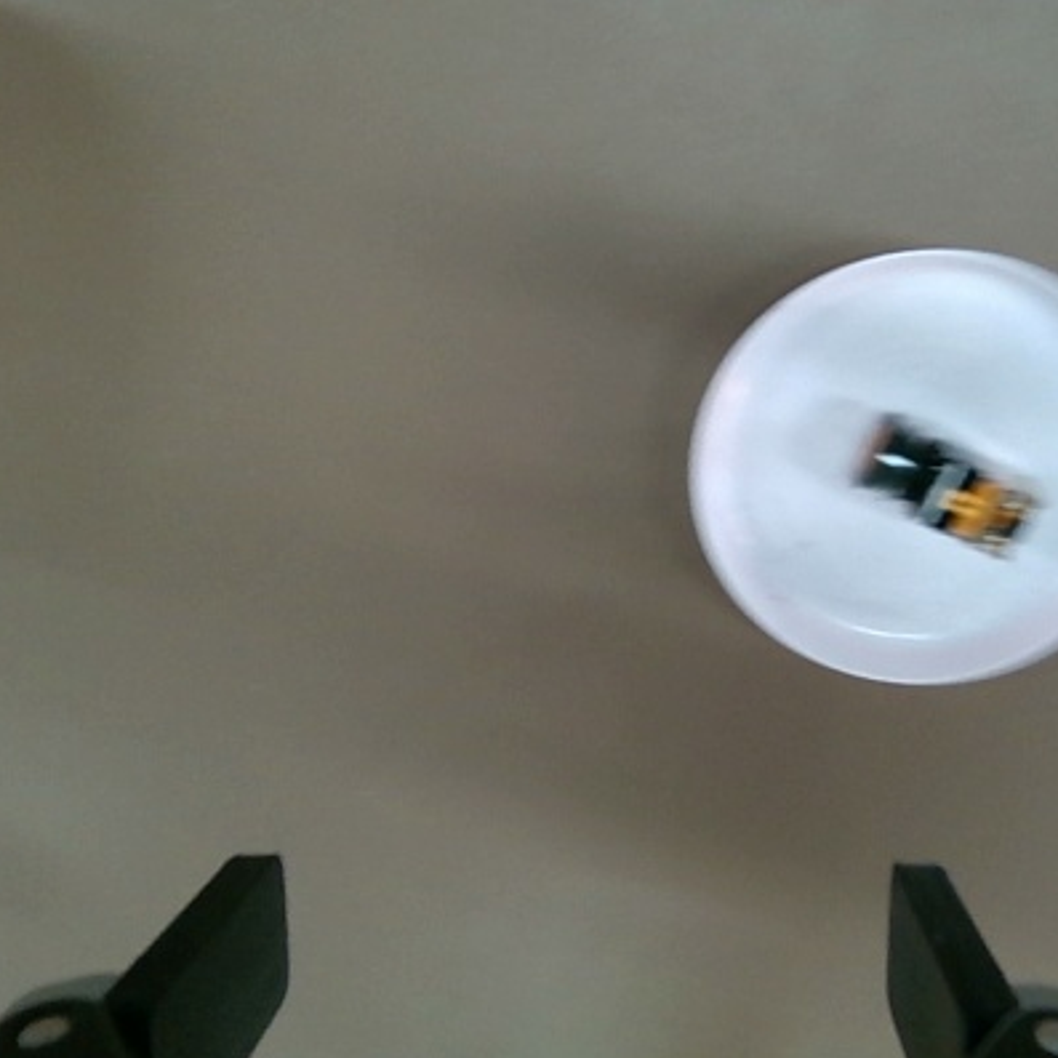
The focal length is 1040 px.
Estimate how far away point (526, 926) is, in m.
0.547
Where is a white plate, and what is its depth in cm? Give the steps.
Pixel: (982, 347)
Edges: (931, 251), (931, 680)
Apparent span = 680 − 251 = 429 px
True span ≈ 18.3 cm
Depth = focal length × true span ÷ apparent span = 1040 × 18.3 ÷ 429 = 44.4 cm
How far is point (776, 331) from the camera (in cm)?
41.2
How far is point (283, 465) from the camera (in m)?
0.479
